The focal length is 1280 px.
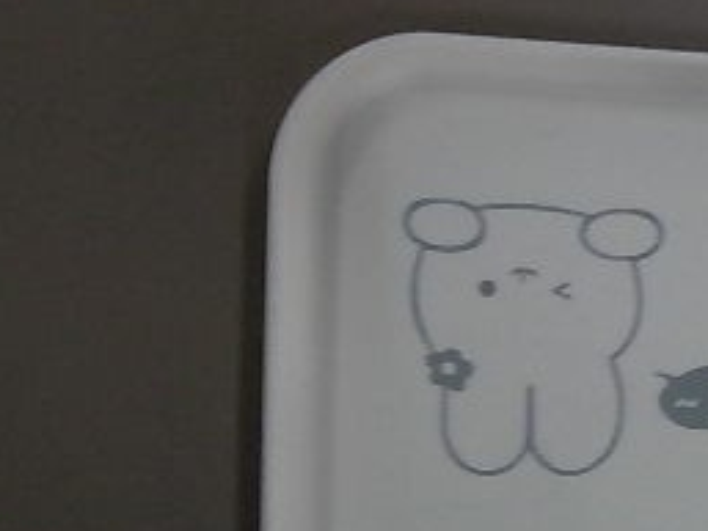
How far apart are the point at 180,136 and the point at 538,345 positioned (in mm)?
94

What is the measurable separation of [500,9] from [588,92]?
1.10 inches

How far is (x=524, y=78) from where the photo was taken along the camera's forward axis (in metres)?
0.29

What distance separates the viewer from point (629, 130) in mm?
293

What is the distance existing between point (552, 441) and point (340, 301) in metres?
0.06

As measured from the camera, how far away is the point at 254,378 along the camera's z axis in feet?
0.97

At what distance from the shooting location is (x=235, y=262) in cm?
29.6

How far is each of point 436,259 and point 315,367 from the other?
0.04 metres

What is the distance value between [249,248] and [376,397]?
44 mm

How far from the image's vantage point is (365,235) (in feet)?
0.97

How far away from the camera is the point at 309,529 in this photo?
0.29 m

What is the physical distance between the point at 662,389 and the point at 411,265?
0.213 feet

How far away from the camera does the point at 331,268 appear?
294mm

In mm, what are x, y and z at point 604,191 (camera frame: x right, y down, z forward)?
(58, -17, 293)

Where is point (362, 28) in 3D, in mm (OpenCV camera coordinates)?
(2, -54, 297)

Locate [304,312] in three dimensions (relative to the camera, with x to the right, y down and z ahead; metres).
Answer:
(-0.011, 0.010, 0.292)

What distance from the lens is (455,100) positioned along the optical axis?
0.966ft

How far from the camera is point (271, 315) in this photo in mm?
290
